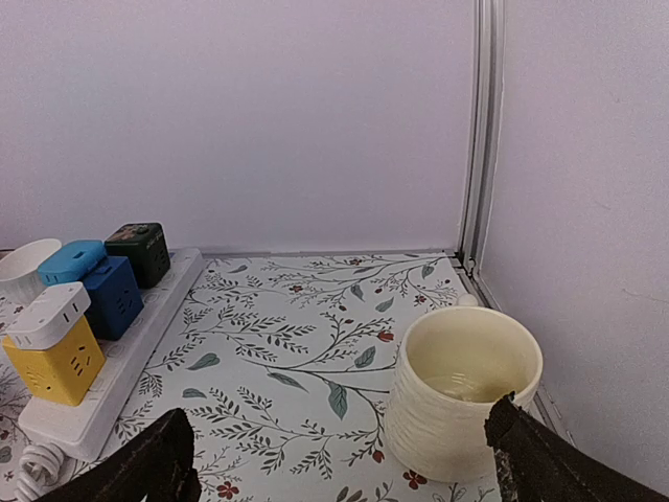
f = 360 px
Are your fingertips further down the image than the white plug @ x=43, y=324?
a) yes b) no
a
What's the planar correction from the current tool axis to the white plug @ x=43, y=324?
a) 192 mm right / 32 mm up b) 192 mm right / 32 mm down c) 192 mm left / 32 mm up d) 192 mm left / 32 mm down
d
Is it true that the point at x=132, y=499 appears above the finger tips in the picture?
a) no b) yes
a
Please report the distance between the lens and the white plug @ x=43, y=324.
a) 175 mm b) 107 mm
a
